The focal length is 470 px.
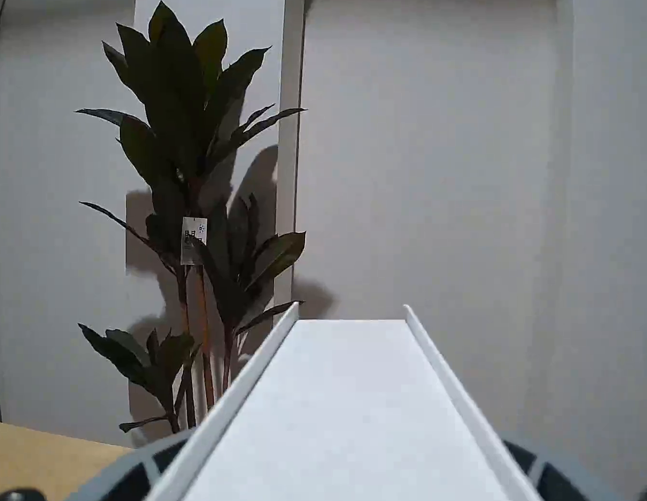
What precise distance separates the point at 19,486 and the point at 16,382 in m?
1.719

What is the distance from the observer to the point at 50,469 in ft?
1.610

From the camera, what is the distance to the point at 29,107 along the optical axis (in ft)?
5.750

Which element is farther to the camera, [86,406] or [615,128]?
[86,406]

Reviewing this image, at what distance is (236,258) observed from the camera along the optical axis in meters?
1.345

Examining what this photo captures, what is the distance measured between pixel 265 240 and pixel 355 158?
401 mm

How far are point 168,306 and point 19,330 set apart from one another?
0.833 m

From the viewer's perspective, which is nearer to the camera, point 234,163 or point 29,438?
point 29,438

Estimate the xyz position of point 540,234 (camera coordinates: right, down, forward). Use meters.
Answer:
(0.666, -0.058, 1.391)

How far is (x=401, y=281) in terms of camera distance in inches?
58.84

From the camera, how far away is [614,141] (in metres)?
1.169

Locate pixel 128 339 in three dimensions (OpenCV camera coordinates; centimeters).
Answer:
(-59.1, 26.1, 139.4)

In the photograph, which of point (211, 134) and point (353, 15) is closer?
point (211, 134)

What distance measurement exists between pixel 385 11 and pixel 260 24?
40.3 cm

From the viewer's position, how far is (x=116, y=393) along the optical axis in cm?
172.4

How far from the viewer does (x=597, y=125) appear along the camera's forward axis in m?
1.178

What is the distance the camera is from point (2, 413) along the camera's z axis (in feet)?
6.150
